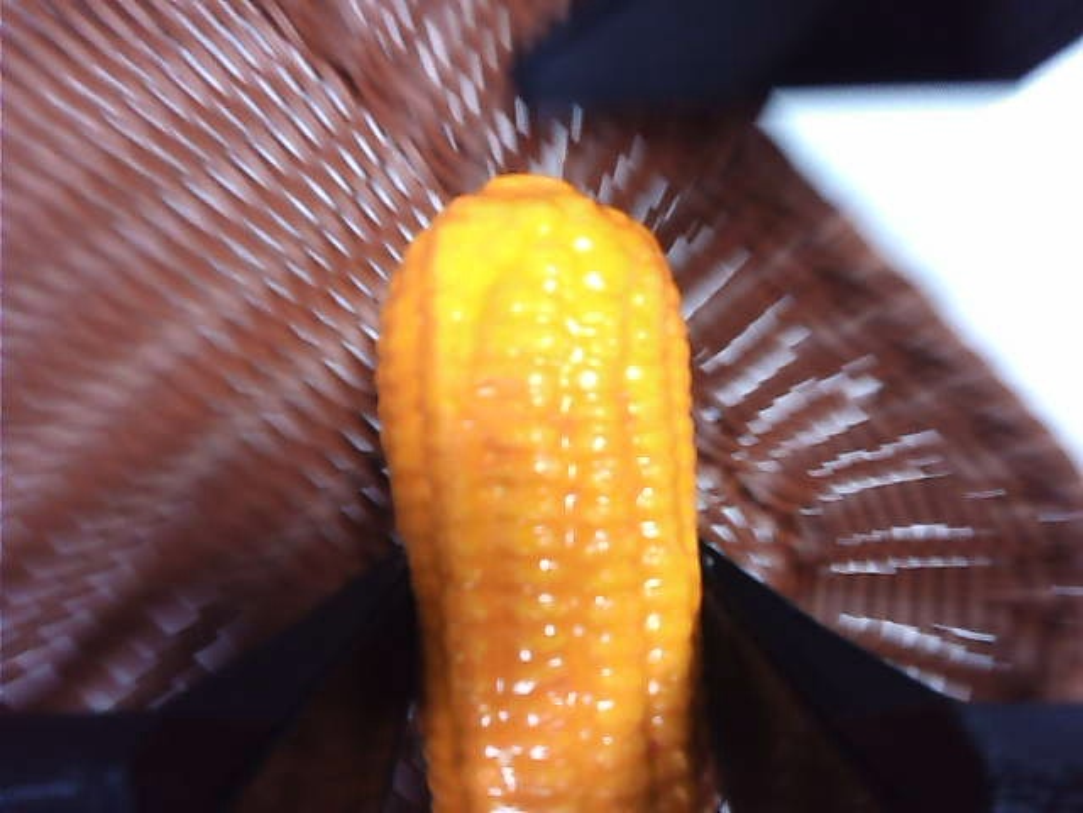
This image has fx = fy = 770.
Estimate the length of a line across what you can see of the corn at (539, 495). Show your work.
Physical span ≈ 4.4 cm
Opposite edges: (395, 503), (693, 488)
Apparent span = √((693 - 395)² + (503 - 488)²) = 298 px
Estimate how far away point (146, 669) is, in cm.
14.6
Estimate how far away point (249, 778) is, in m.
0.070
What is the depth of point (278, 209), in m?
0.166
